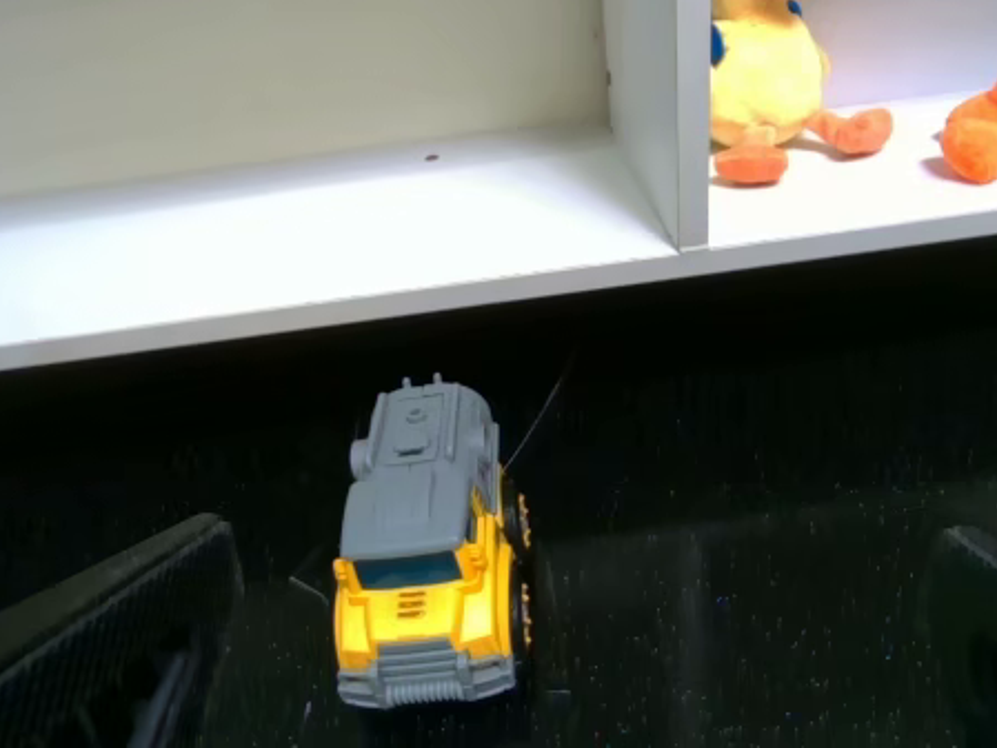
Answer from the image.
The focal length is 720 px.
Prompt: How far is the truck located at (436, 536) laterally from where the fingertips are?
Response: Left 3.7cm.

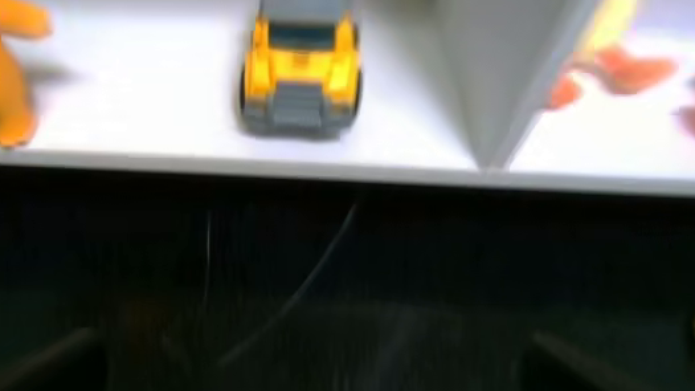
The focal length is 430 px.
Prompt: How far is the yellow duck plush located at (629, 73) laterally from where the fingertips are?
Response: Right 20.0cm.

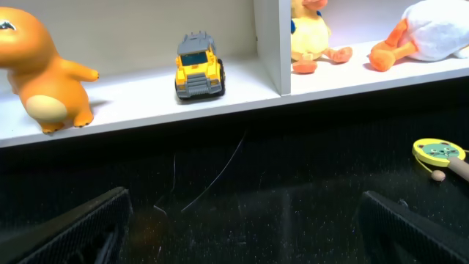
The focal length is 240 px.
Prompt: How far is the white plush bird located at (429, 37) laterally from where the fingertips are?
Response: Right 22.6cm.

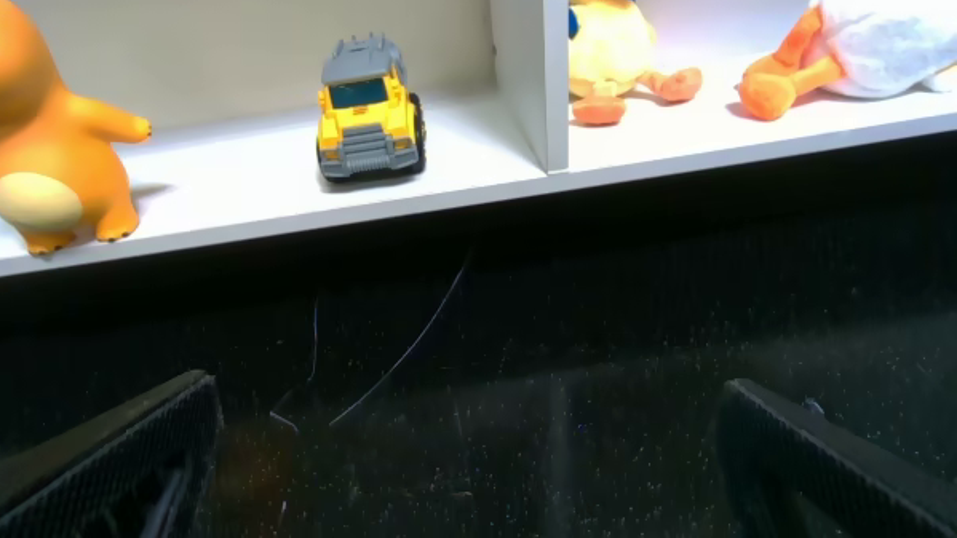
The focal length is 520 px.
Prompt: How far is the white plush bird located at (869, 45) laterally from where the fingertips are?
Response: Right 22.7cm.

